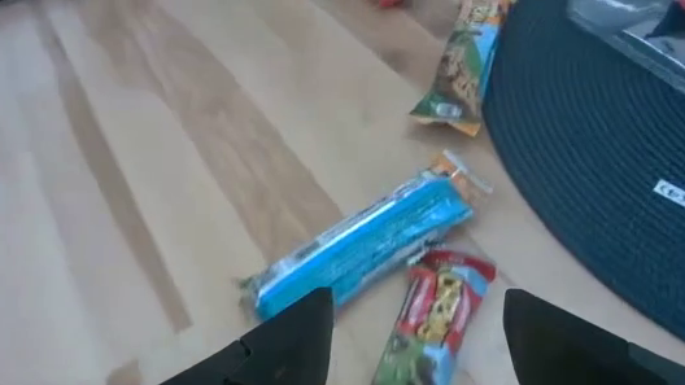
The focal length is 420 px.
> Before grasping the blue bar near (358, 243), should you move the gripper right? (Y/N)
N
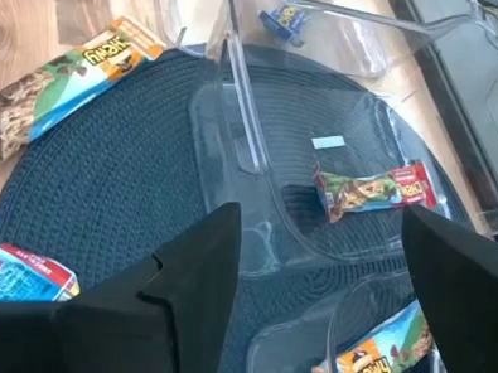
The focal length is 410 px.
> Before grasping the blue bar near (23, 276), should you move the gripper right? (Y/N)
N
